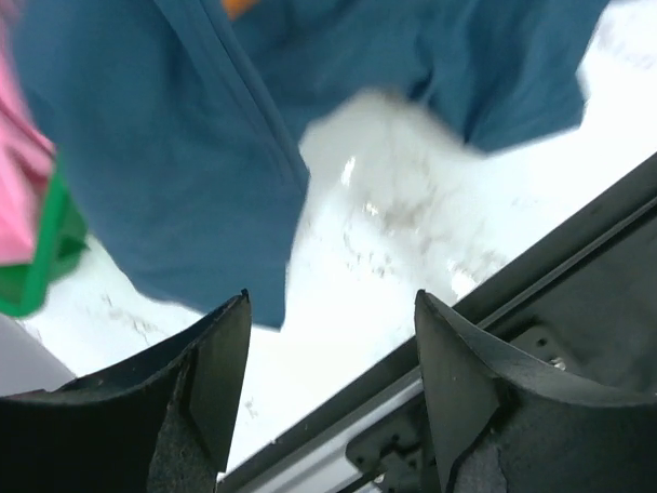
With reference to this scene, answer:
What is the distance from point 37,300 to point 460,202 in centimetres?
30.5

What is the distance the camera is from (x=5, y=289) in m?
0.31

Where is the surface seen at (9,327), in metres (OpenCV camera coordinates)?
(-0.299, 0.076, 0.398)

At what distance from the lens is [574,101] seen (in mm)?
237

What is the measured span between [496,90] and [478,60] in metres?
0.02

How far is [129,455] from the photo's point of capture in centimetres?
6.4

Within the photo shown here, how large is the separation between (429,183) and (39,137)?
10.08 inches

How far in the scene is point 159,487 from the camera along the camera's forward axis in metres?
0.08

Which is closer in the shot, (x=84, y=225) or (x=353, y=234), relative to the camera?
(x=353, y=234)

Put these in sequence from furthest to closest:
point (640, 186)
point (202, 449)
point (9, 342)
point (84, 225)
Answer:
point (9, 342) > point (84, 225) > point (640, 186) > point (202, 449)

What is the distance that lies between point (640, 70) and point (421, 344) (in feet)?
0.79

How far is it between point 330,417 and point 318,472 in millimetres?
60

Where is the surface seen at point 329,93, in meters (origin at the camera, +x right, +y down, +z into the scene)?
(0.000, -0.081, 0.224)

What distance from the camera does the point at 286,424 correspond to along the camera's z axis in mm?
376

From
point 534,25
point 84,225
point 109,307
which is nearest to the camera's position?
point 534,25

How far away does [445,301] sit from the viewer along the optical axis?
317 mm

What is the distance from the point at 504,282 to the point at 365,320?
0.11 meters

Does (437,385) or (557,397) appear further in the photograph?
(437,385)

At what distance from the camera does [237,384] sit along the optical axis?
5.12 inches

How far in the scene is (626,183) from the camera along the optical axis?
0.895 feet

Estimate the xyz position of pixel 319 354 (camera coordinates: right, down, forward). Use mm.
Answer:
(-7, 88, 348)

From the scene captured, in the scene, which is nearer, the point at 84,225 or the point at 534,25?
the point at 534,25

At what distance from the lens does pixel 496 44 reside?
0.727 ft
